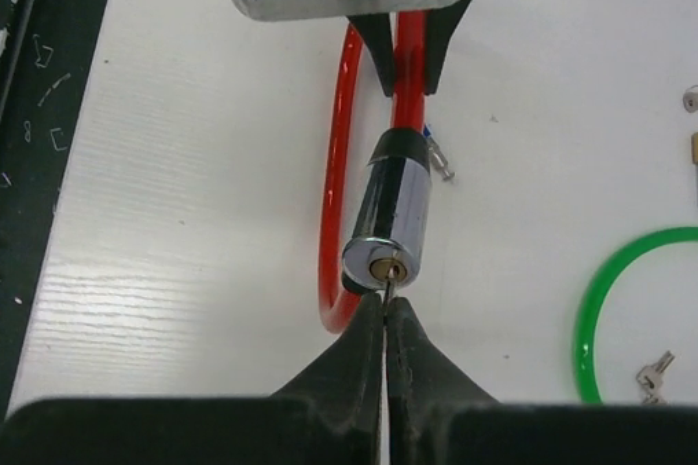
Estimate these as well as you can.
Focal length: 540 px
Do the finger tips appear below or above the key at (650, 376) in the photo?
above
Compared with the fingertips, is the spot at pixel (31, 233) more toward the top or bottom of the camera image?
top
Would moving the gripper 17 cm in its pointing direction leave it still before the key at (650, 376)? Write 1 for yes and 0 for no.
0
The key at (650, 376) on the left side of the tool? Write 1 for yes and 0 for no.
0
